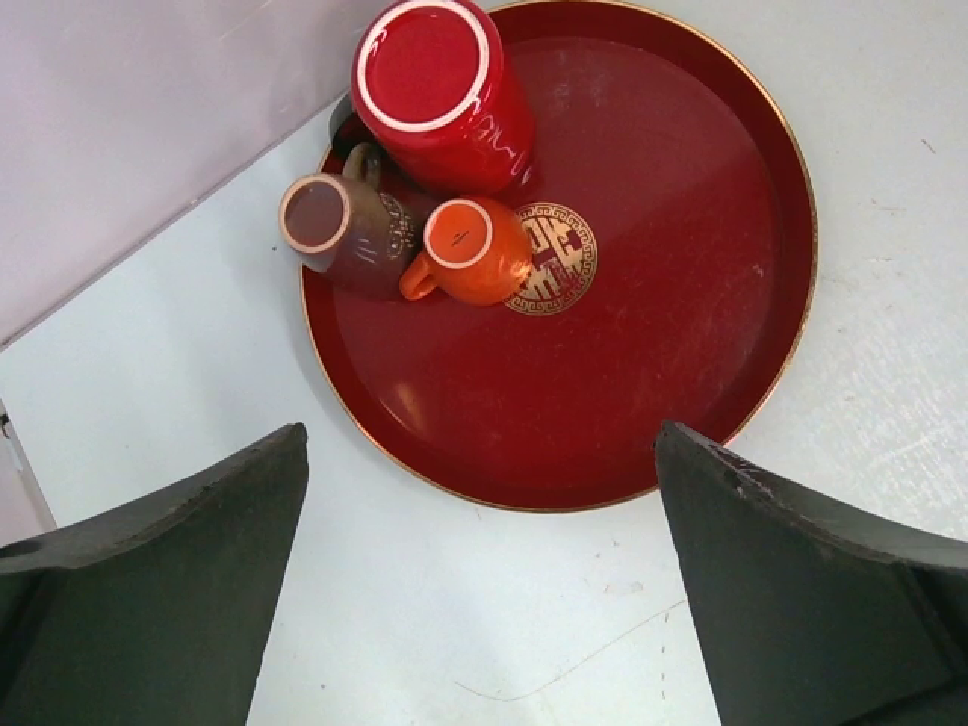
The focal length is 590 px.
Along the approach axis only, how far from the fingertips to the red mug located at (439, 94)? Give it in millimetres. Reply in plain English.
Estimated 210 millimeters.

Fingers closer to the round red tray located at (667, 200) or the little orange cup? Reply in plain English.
The little orange cup is nearer.

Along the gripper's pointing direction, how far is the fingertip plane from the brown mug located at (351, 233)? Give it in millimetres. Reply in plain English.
Close to 167 millimeters.

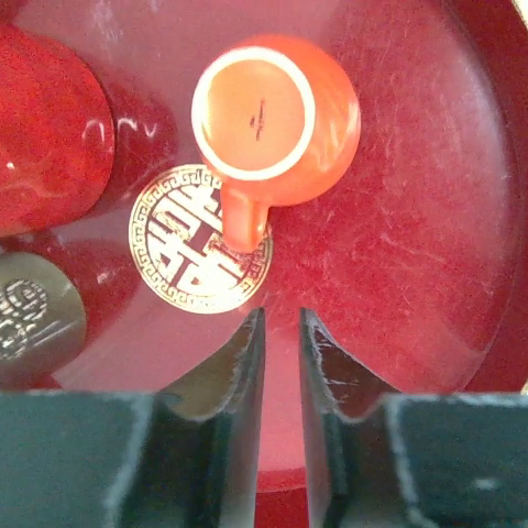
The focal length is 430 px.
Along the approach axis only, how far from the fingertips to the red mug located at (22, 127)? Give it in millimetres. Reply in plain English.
Estimated 48 millimeters.

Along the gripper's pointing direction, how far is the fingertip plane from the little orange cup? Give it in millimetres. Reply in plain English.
Close to 32 millimeters.

